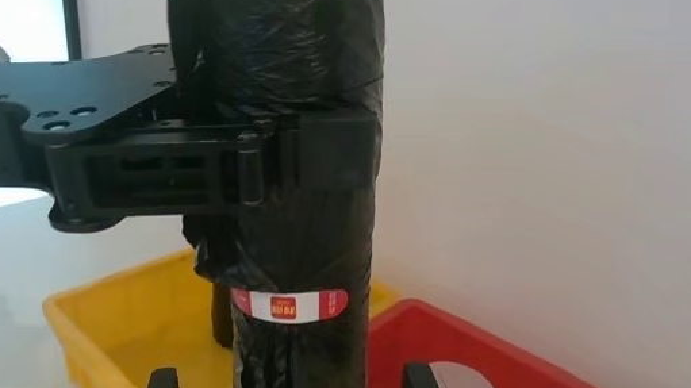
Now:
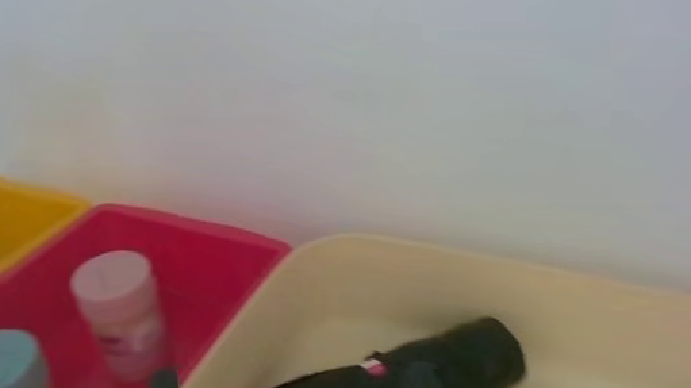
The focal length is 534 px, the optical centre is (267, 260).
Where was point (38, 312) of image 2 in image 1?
hidden
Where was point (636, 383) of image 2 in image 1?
out of view
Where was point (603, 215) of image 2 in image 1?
out of view
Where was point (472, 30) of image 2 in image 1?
out of view
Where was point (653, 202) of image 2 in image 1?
out of view
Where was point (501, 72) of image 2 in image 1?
out of view
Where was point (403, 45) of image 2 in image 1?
out of view
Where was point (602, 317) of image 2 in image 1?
out of view
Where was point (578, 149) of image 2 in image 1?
out of view
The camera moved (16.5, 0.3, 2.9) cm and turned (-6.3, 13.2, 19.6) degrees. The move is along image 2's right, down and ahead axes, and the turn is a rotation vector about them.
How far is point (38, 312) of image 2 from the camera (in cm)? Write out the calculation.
Match in image 1: hidden, so can't triangulate
Depth by eye ~ 40.3 cm
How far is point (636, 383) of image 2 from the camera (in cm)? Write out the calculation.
Match in image 1: out of view, so can't triangulate
Depth by eye ~ 29.9 cm
